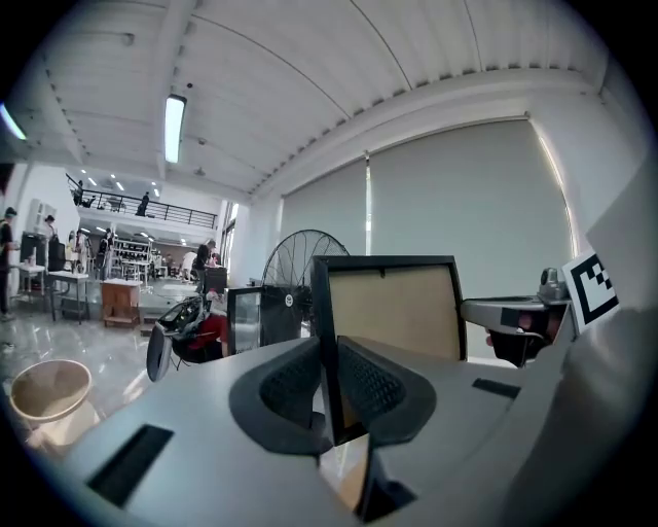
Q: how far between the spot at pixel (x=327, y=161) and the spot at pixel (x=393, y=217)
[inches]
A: 50.6 in
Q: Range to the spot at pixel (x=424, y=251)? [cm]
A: 124.5 cm
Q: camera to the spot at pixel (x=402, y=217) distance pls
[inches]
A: 55.1 in
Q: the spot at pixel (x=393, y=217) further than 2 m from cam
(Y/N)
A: N
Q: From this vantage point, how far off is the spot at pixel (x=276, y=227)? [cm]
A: 287.6 cm
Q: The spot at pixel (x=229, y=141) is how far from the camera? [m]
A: 1.754 m
